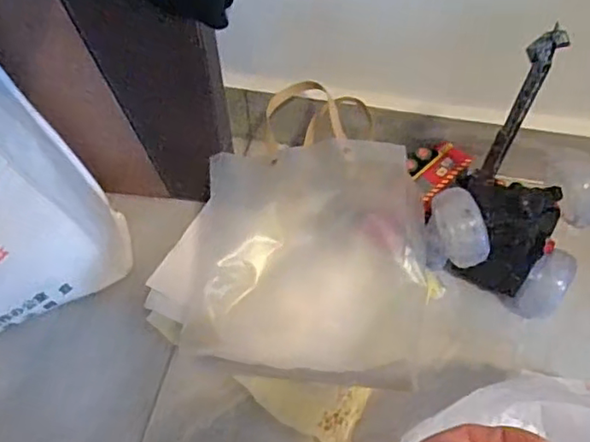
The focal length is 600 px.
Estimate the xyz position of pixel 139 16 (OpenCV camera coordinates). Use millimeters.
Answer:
(-143, -188, 558)

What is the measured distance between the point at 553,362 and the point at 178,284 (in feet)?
1.324

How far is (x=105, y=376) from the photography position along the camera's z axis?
63.3 cm

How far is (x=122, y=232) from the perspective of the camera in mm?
720

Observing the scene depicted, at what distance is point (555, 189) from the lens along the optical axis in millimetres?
571

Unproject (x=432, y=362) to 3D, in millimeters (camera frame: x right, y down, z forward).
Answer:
(142, 146, 624)

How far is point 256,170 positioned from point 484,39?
0.346m

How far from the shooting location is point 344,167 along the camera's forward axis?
23.56 inches

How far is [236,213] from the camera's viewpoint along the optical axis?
2.038 feet

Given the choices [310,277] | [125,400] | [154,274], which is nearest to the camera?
[310,277]

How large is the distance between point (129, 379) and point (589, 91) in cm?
60.5

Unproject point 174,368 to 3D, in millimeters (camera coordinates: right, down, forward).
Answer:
(-124, 151, 622)

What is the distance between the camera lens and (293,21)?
2.308 ft

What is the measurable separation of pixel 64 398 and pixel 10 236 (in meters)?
0.183

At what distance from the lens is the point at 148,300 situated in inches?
26.19

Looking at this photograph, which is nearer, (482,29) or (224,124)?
(224,124)

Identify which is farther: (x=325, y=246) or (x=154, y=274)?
(x=154, y=274)

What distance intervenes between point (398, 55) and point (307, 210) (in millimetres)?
280

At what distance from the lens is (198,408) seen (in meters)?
0.602

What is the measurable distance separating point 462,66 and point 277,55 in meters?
0.236

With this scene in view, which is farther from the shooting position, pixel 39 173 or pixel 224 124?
pixel 224 124

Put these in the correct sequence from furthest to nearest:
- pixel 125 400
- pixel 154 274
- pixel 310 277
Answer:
pixel 154 274 → pixel 125 400 → pixel 310 277

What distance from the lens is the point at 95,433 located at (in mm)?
602
